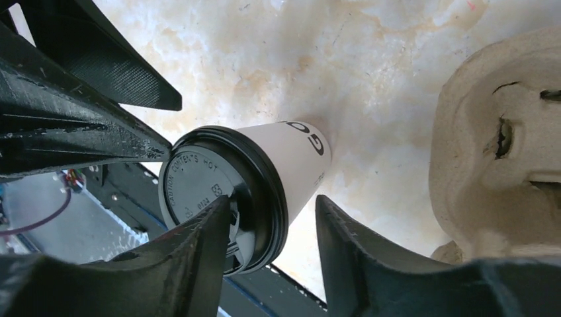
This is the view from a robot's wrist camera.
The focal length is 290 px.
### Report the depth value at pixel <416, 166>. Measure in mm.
The depth is 213 mm.

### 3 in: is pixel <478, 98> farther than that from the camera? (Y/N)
Y

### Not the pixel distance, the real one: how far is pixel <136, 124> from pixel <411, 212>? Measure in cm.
Approximately 20.3 cm.

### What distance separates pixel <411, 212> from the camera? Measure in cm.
Approximately 22.6 cm.

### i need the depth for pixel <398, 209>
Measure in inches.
The depth is 9.1 in.

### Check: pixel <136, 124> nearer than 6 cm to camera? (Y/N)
N

